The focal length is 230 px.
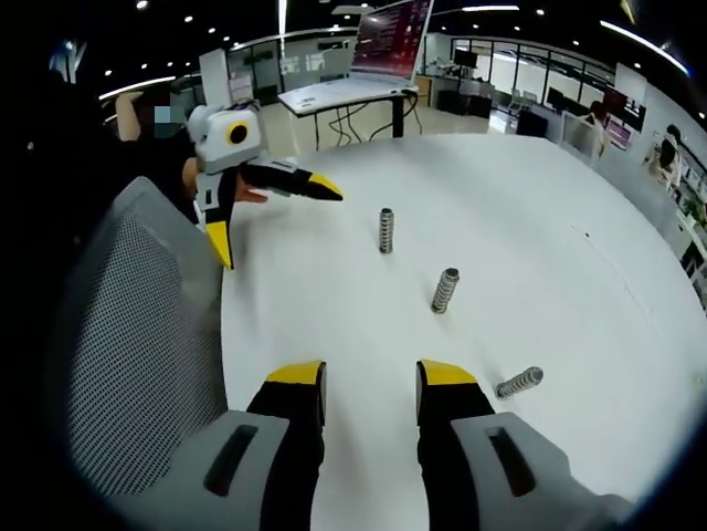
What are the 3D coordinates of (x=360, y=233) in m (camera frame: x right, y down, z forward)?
(-0.003, -0.033, 0.305)

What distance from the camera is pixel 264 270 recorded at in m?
0.27

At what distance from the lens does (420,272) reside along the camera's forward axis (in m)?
0.26

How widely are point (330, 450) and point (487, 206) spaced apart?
1.283ft

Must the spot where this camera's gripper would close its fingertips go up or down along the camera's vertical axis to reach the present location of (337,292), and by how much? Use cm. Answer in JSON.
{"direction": "up", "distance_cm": 2.7}

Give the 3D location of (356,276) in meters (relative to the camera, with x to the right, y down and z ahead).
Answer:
(-0.007, 0.019, 0.256)

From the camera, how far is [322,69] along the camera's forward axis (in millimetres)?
3624

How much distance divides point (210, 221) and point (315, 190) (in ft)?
0.43

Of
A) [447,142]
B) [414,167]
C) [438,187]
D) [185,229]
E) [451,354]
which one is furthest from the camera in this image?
[447,142]

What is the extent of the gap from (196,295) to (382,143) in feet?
1.74

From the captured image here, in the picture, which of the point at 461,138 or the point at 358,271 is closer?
the point at 358,271

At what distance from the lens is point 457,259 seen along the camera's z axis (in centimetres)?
26.5

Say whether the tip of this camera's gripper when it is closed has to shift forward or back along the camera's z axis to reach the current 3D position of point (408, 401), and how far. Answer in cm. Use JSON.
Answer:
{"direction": "forward", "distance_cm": 3.7}

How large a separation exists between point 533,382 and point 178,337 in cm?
32.7

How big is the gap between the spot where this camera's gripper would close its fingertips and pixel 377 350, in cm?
7.5

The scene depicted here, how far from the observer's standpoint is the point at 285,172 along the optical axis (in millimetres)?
263

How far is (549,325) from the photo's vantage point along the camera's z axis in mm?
190

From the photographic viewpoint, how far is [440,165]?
1.461 feet

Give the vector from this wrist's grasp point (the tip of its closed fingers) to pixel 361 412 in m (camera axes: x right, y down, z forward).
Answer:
(-0.005, 0.061, 0.033)

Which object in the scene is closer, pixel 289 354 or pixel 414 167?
pixel 289 354

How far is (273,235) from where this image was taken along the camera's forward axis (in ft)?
1.03

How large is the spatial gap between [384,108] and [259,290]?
3.85 metres

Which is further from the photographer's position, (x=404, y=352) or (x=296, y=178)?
(x=296, y=178)

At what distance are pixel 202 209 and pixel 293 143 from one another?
2.65m

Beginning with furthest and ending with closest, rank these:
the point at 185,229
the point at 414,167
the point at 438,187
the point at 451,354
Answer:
the point at 414,167, the point at 438,187, the point at 185,229, the point at 451,354

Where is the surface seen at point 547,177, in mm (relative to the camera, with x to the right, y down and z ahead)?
(481, -212, 440)

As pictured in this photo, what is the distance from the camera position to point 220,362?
23.0cm
